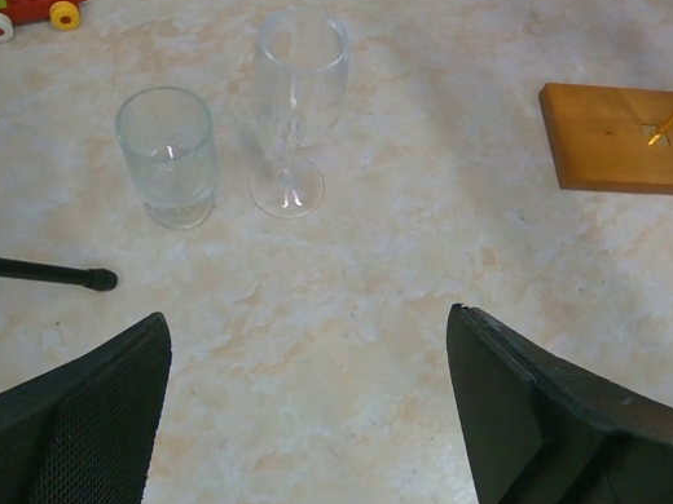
<question>In three-dimensional space, how far apart are the point at (162, 372) and the point at (243, 122)? [centimetres] Roughly is fine. Spell it out.</question>
<answer>forty-four centimetres</answer>
<question>Can you measure the point at (624, 359) to the point at (30, 65)? [centimetres] Roughly is fine. Spell it out.</question>
<answer>sixty-two centimetres</answer>
<question>distance from camera to the point at (624, 359)? [centimetres] Roughly is fine. Spell it out.</question>
<answer>forty-nine centimetres</answer>
